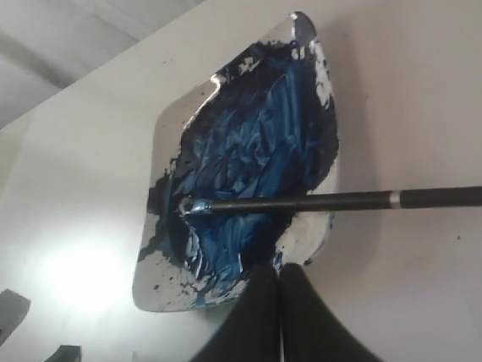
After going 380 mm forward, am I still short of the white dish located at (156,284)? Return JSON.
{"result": false}
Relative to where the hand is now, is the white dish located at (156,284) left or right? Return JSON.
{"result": "left"}
